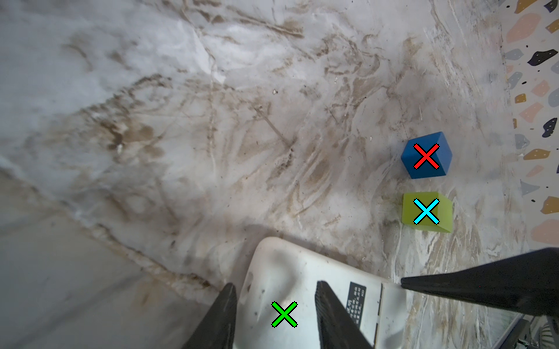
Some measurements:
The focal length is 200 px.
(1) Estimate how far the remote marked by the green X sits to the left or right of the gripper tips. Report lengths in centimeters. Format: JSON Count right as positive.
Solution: {"right_cm": 0.5}
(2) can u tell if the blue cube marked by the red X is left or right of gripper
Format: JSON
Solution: {"answer": "right"}
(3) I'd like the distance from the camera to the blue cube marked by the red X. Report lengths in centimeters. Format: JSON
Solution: {"answer_cm": 18.7}
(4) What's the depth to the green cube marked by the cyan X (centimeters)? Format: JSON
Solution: {"answer_cm": 17.9}
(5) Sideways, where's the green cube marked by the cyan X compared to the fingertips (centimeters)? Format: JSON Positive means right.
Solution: {"right_cm": 14.0}
